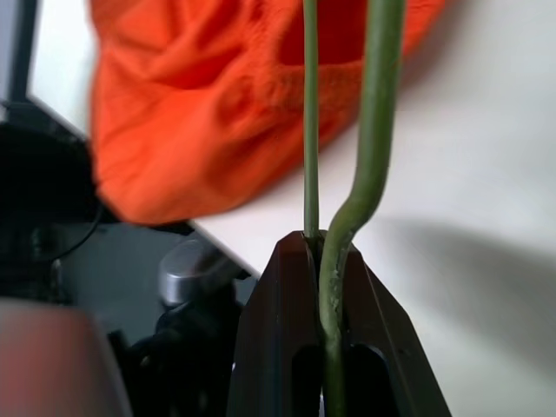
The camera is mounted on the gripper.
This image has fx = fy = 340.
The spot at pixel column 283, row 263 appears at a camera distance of 73 mm.
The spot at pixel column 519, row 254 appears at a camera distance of 119 mm.
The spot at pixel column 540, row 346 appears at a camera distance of 115 mm.
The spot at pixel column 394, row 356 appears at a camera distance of 56 mm.
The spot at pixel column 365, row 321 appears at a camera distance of 61 mm.
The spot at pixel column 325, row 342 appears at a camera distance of 60 mm.
